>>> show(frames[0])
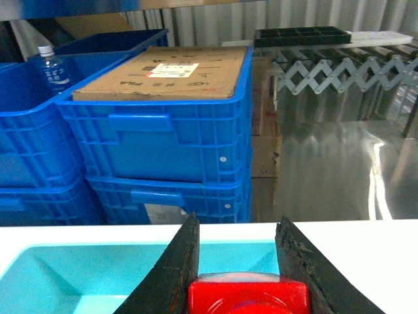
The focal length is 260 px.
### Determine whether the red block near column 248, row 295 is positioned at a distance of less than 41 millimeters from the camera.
Nope.

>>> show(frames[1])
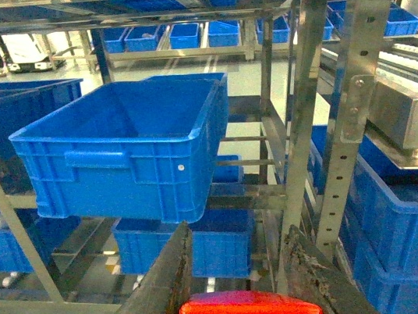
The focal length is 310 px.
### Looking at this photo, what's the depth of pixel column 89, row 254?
Pixel column 89, row 254 appears at a camera distance of 1107 millimeters.

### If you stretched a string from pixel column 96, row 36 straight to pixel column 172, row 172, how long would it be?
The distance from pixel column 96, row 36 to pixel column 172, row 172 is 917 millimeters.

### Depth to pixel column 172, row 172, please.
The camera is separated from pixel column 172, row 172 by 501 millimeters.

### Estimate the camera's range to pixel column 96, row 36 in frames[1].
Pixel column 96, row 36 in frames[1] lies at roughly 1188 millimeters from the camera.

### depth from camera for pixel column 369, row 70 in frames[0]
The range from the camera to pixel column 369, row 70 in frames[0] is 1232 millimeters.

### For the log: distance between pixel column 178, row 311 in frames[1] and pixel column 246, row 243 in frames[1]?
A straight line from pixel column 178, row 311 in frames[1] to pixel column 246, row 243 in frames[1] would be 875 millimeters long.

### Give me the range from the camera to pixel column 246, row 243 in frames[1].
The image puts pixel column 246, row 243 in frames[1] at a depth of 916 millimeters.

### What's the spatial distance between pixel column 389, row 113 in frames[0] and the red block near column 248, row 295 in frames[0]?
Measured point to point, pixel column 389, row 113 in frames[0] and the red block near column 248, row 295 in frames[0] are 2306 millimeters apart.

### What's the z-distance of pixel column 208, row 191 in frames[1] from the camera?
The image puts pixel column 208, row 191 in frames[1] at a depth of 599 millimeters.

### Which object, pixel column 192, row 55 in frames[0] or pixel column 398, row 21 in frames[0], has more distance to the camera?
Depth comparison of pixel column 192, row 55 in frames[0] and pixel column 398, row 21 in frames[0]: the farther is pixel column 398, row 21 in frames[0].

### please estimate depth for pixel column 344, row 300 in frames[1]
Pixel column 344, row 300 in frames[1] appears at a camera distance of 67 millimeters.

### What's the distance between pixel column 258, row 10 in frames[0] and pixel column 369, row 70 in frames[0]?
The distance of pixel column 258, row 10 in frames[0] from pixel column 369, row 70 in frames[0] is about 822 millimeters.

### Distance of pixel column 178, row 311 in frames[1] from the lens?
Looking through the camera, pixel column 178, row 311 in frames[1] is about 77 millimeters away.

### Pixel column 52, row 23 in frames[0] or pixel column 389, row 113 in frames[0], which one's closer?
Looking at pixel column 389, row 113 in frames[0] and pixel column 52, row 23 in frames[0], what sits nearer the lens is pixel column 52, row 23 in frames[0].

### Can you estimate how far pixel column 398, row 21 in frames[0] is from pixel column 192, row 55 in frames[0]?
As the crow flies, pixel column 192, row 55 in frames[0] to pixel column 398, row 21 in frames[0] is 1661 millimeters.

